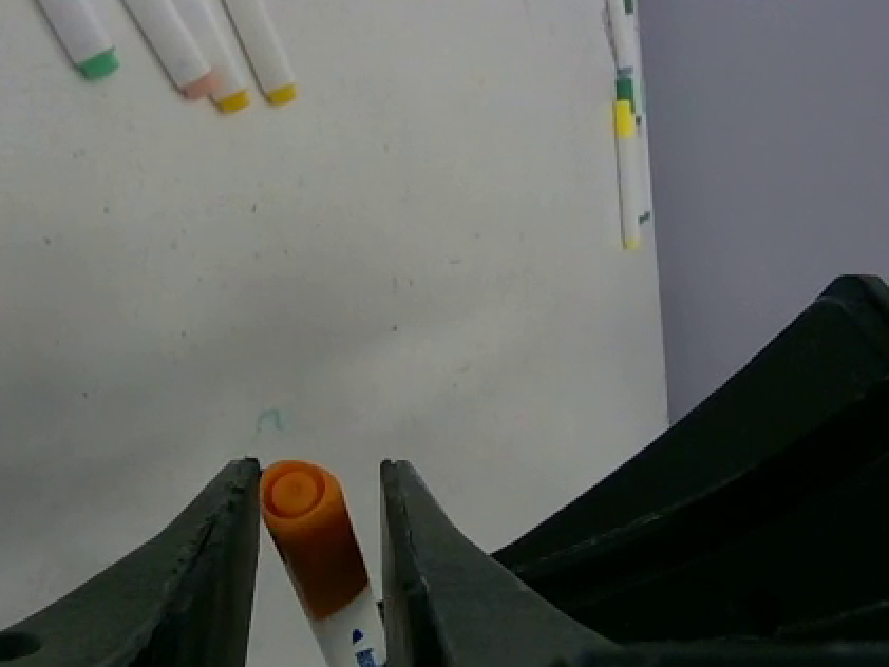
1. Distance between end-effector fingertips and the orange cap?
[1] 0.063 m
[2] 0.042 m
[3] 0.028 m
[3] 0.028 m
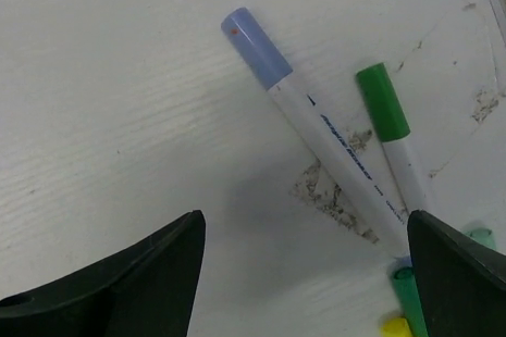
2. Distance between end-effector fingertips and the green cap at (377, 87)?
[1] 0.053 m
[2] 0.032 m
[1] 0.053 m
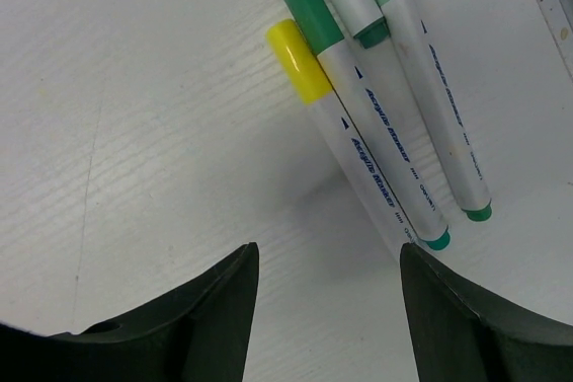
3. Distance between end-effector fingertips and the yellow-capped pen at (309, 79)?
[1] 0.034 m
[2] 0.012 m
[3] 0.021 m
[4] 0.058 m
[4] 0.058 m
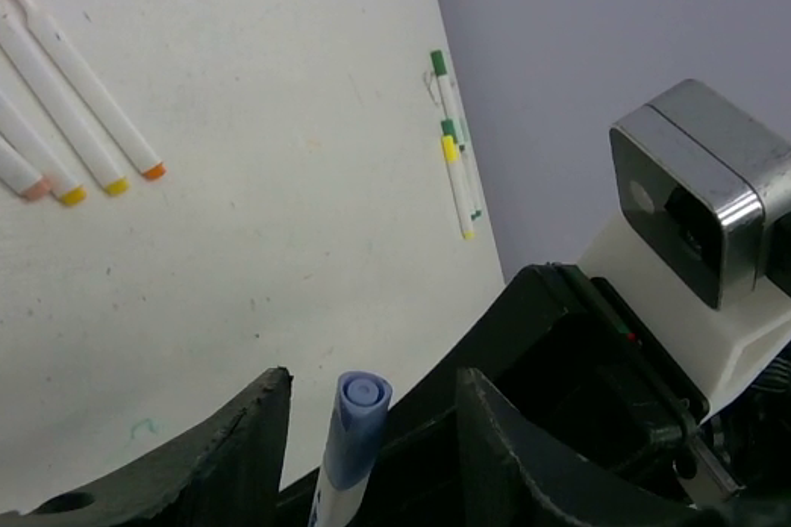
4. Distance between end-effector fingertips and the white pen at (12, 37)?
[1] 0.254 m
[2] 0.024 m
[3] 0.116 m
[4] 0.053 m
[1] 0.254 m
